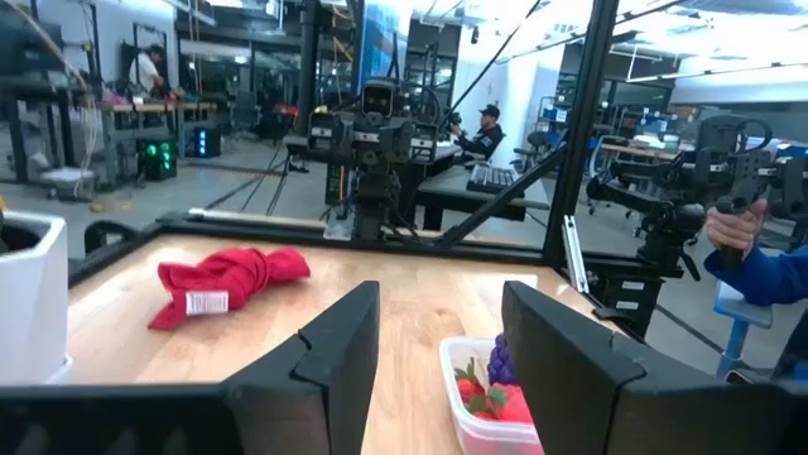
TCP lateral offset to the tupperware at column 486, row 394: right 56 millimetres
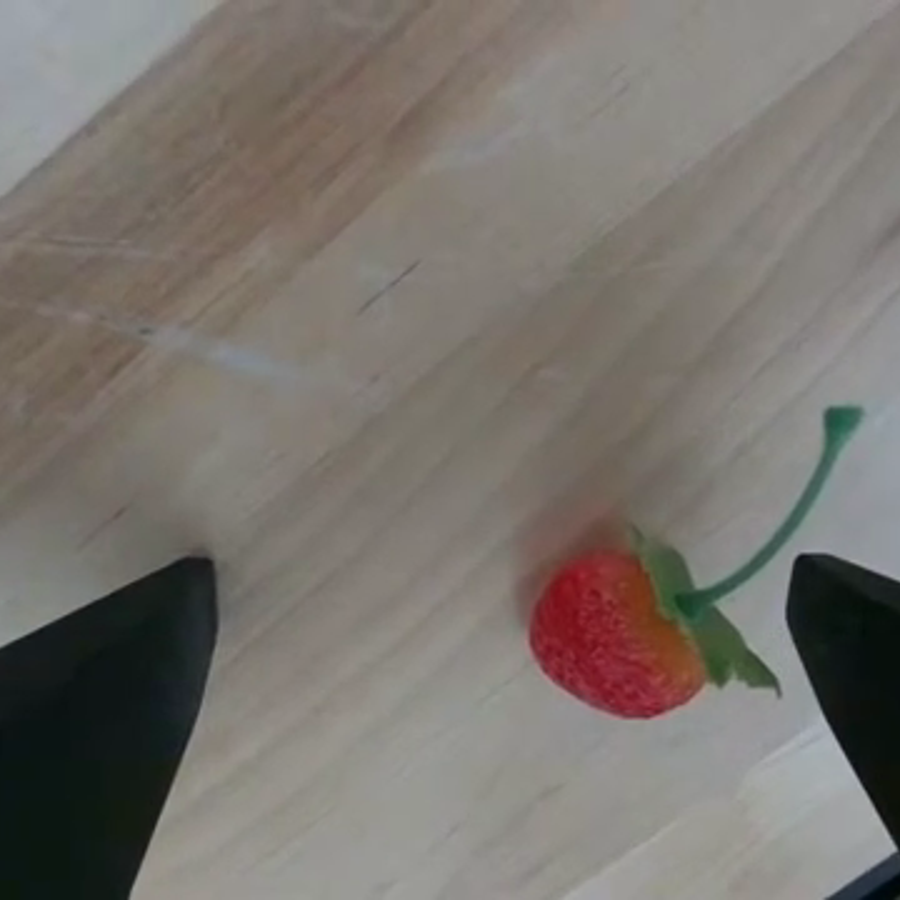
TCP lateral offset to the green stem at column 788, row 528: right 42 millimetres
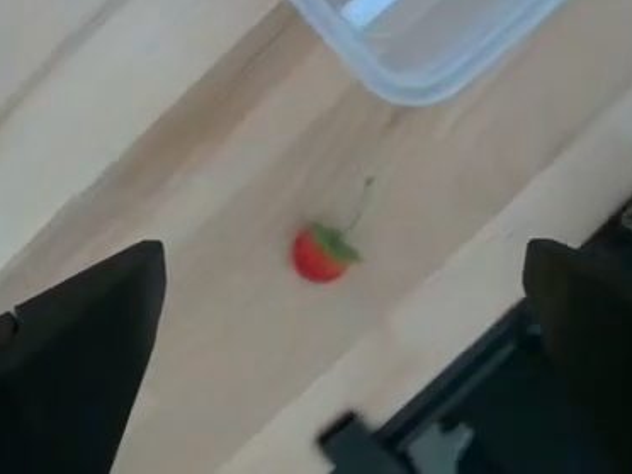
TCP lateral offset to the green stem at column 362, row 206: right 18 millimetres
